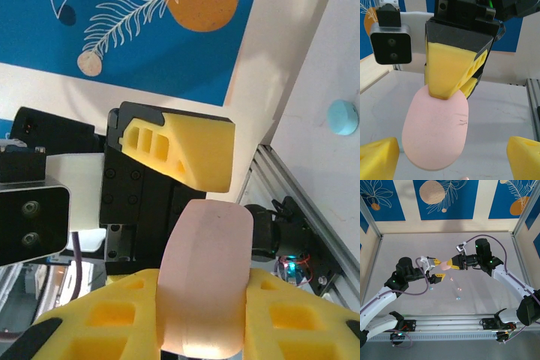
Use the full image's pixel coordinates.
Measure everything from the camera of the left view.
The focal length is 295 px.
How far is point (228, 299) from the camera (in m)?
0.078
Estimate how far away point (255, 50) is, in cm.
64.7
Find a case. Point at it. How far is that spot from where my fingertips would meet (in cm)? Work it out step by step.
Where the fingertips would meet: at (203, 285), depth: about 9.4 cm
Case: at (204, 277), depth: about 7.9 cm
Forward = object depth - fingertip depth = 7.9 - 9.4 = -1.5 cm
Right of the fingertips: about 0.0 cm
Down from the fingertips: about -0.7 cm
Total distance = sqrt(forward^2 + right^2 + down^2) = sqrt((-1.5)^2 + 0.0^2 + (-0.7)^2) = 1.7 cm
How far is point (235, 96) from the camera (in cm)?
69.6
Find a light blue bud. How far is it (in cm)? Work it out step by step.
Pixel: (343, 118)
Edges: (343, 100), (343, 135)
Size in the image = 135 - 100 = 35 px
Real size: about 5.5 cm
Distance = focal length * real size / size in the image = 295 * 5.5 / 35 = 46.4 cm
